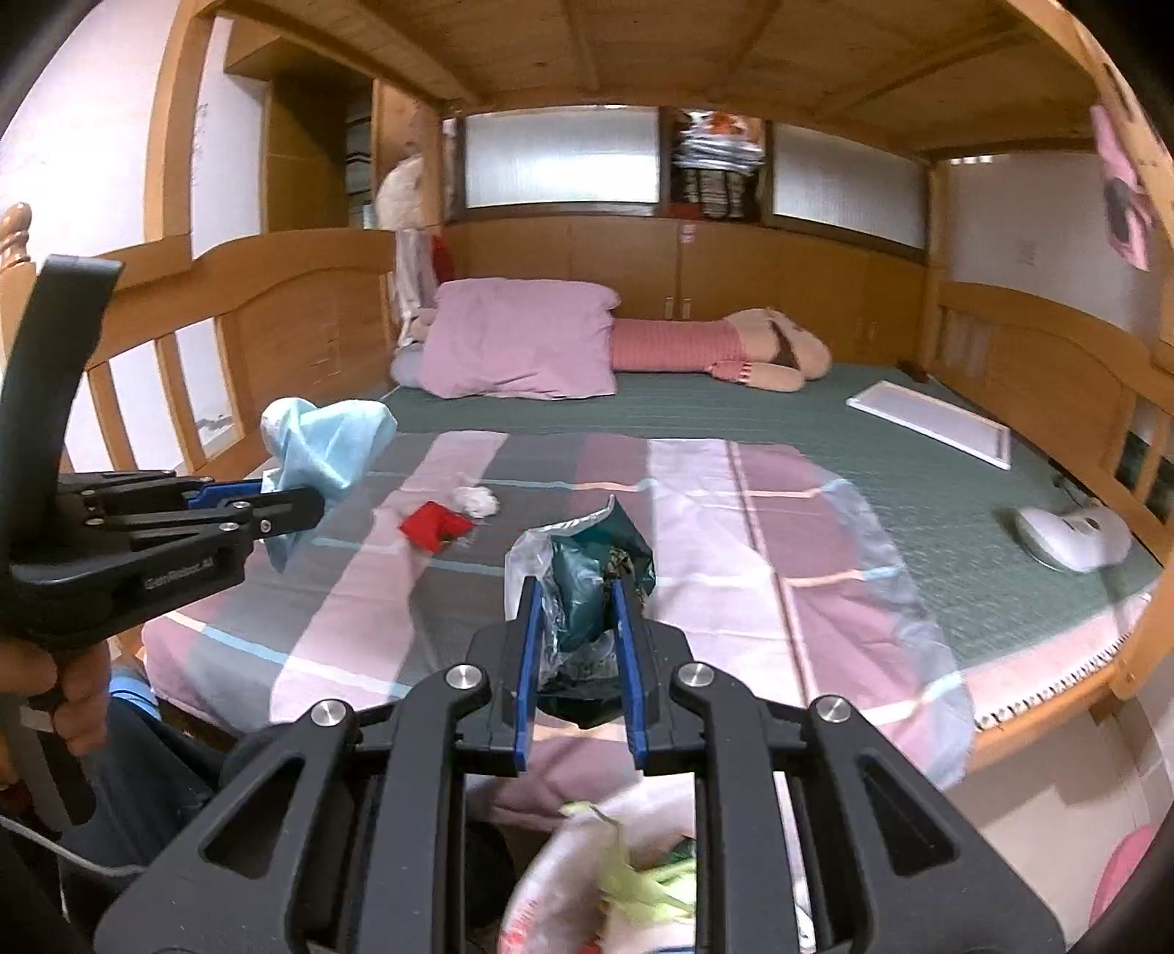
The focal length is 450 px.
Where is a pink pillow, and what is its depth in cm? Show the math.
Position in the image: (499, 336)
Edges: (427, 337), (608, 339)
Size in pixels = sqrt((608 - 427)^2 + (339 - 337)^2) = 181 px
Real size ≈ 48.1 cm
Depth = focal length * real size / size in pixels = 450 * 48.1 / 181 = 119.6 cm
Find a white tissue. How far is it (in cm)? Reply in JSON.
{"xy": [475, 501], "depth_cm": 61.6}
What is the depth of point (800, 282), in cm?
142.6
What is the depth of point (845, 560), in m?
0.520
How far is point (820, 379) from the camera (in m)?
1.265
